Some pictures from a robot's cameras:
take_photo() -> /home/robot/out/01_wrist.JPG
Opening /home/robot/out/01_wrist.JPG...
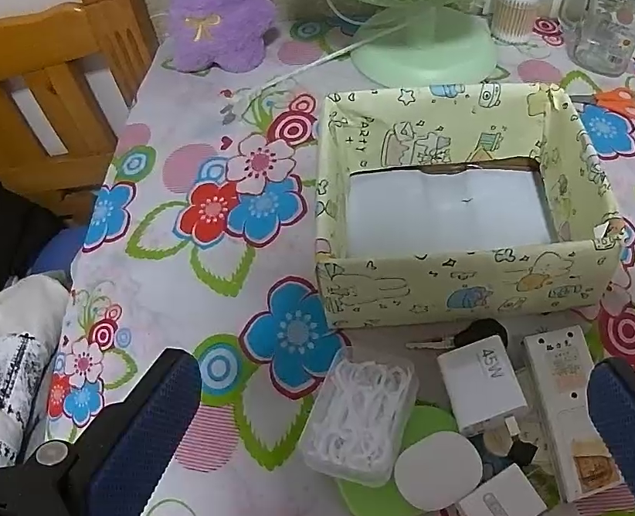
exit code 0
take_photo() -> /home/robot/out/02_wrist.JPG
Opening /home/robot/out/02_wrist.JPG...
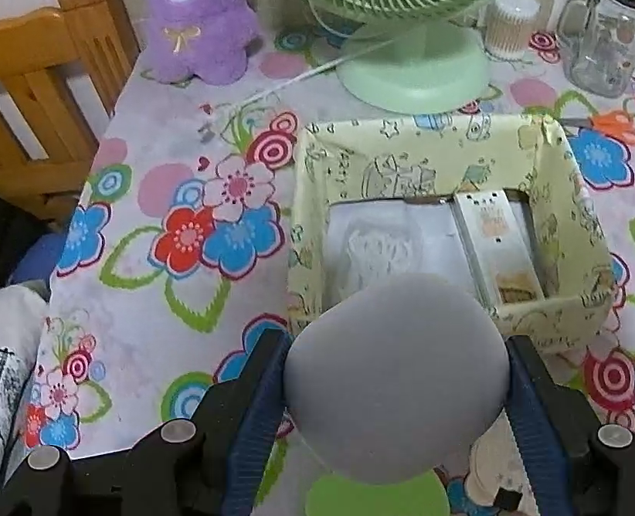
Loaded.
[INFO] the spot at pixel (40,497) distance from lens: 6.4 cm
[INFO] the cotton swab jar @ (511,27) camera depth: 45.7 cm
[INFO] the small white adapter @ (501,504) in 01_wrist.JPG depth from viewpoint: 24.8 cm
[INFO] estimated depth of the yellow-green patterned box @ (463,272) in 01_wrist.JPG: 26.7 cm
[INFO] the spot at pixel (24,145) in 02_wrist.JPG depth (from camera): 71.5 cm
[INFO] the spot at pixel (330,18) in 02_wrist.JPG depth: 54.0 cm
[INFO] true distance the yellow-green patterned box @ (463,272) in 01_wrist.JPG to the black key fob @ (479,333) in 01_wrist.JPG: 8.3 cm
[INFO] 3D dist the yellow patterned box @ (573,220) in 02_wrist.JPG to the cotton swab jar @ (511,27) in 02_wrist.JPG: 29.5 cm
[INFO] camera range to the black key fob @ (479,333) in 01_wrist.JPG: 32.7 cm
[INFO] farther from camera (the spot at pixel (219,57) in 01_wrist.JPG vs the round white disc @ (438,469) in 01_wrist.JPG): the spot at pixel (219,57) in 01_wrist.JPG
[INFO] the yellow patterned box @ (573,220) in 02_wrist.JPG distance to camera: 28.6 cm
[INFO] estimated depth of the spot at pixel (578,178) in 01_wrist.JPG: 30.2 cm
